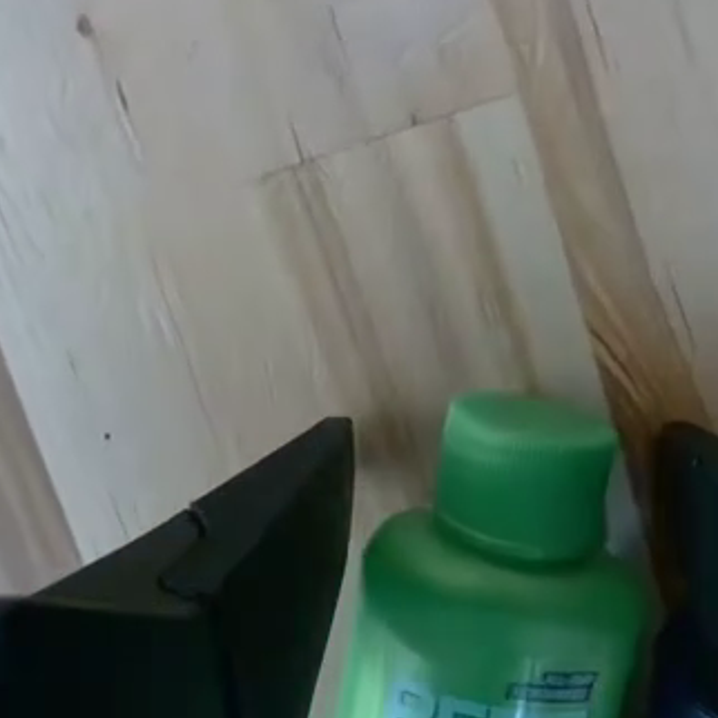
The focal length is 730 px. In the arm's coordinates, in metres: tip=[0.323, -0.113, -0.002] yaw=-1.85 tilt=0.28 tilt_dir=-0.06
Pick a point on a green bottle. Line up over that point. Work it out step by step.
Green bottle: at (509, 569)
Going straight down, the gripper lands at: (508, 467)
Error right in the image ≈ 0.000 m
Error up in the image ≈ -0.006 m
Image right, in the arm's axes = (cos(yaw), sin(yaw)) = (cos(-1.85), sin(-1.85)) = (-0.276, -0.961)
Image up, in the arm's axes = (-sin(yaw), cos(yaw)) = (0.961, -0.276)
Move = error right × image right + error up × image up = 0.000 × (-0.276, -0.961) + (-0.006) × (0.961, -0.276) = (-0.006, 0.002) m
New position = tip + move = (0.323, -0.113) + (-0.006, 0.002) = (0.317, -0.111) m
Length of the move = √((-0.006)² + 0.002²) = 0.006 m
Already lined up (within 0.02 m)? 0.006 < 0.02, so yes
